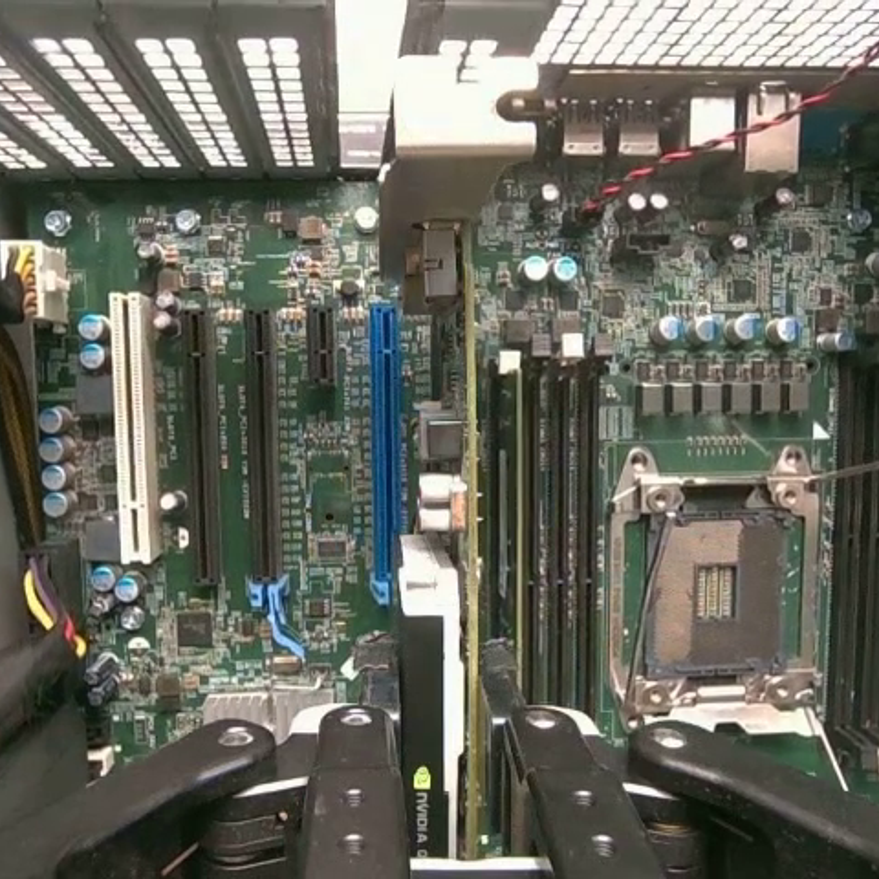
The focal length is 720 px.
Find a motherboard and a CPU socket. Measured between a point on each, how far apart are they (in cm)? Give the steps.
Motherboard: at (722, 277), depth ≈ 24.7 cm
CPU socket: at (718, 597), depth ≈ 25.5 cm
Gap across the image ≈ 11.2 cm
Depth gap = 25.5 − 24.7 = 0.8 cm
Distance = √(gap across the image² + depth gap²) = √(11.2² + 0.8²) = 11.2 cm
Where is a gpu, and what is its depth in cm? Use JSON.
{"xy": [431, 621], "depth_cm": 12.5}
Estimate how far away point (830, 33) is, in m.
0.187
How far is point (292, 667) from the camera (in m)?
0.245
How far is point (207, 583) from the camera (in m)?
0.236
